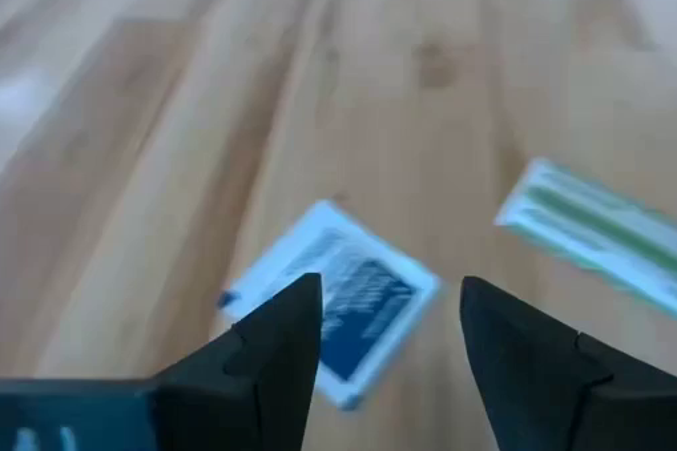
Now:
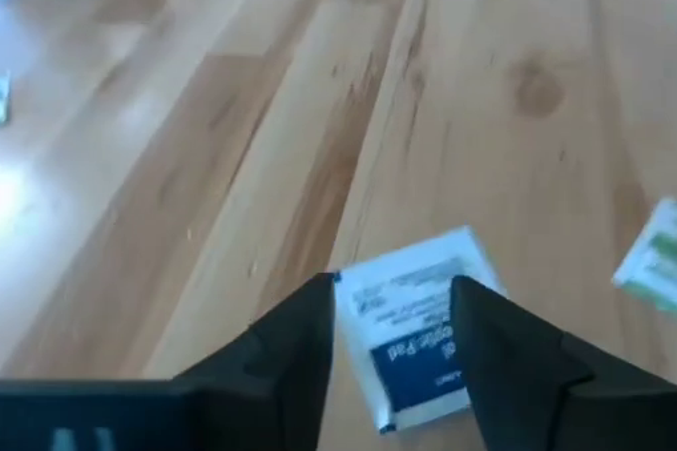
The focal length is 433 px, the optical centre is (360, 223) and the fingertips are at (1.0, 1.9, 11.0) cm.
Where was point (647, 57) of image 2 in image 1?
[525, 47]
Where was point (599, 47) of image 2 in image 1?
[487, 36]
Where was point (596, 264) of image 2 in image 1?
[481, 209]
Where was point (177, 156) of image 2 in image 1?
[84, 117]
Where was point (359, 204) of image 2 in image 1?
[273, 165]
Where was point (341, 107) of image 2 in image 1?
[255, 77]
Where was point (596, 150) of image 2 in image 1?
[483, 120]
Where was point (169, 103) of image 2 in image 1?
[72, 65]
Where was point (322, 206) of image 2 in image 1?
[237, 168]
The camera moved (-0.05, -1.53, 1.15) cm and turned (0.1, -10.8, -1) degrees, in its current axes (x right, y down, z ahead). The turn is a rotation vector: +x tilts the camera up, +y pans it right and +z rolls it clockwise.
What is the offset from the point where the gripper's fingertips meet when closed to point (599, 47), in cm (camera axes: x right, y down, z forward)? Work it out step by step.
In image 1: (487, 36)
Lens distortion: small
Corrected for the turn = (487, 36) rotated by (-0.1, 10.8, 1) degrees = (586, 25)
Disparity in y = 25 - 47 = -22 px
Pixels from centre = 25 - 223 = -198 px
Depth = (focal length × move down - pixels from centre × move ahead) / disparity = (433 × (-1.53) - (-198) × 1.15) / (-22) = (-662.49 - (-227.7)) / (-22) = -434.79 / (-22) = 19.8 cm
Right of the camera ≈ 11.1 cm
Down from the camera ≈ -8.1 cm
Offset = (right, down, depth) - fingertips = (11.1, -8.1, 19.8) - (1.0, 1.9, 11.0) = (10.1, -10.0, 8.8) cm
If I closed now, would that point be between the fingertips? no
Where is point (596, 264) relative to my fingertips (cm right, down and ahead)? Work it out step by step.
In image 1: (481, 209)
Lens distortion: small
Corrected for the turn = (481, 209) rotated by (-0.1, 10.8, 1) degrees = (575, 212)
Disparity in y = 212 - 264 = -52 px
Pixels from centre = 212 - 223 = -11 px
Depth = (focal length × move down - pixels from centre × move ahead) / disparity = (433 × (-1.53) - (-11) × 1.15) / (-52) = (-662.49 - (-12.65)) / (-52) = -649.84 / (-52) = 12.5 cm
Right of the camera = (x - centre x) × depth / focal length = (596 - 360) × 12.5 / 433 = 6.8 cm
Down from the camera = (y - centre y) × depth / focal length = (264 - 223) × 12.5 / 433 = 1.2 cm
Offset = (right, down, depth) - fingertips = (6.8, 1.2, 12.5) - (1.0, 1.9, 11.0) = (5.8, -0.7, 1.5) cm
If I closed now, would that point be between the fingertips? no
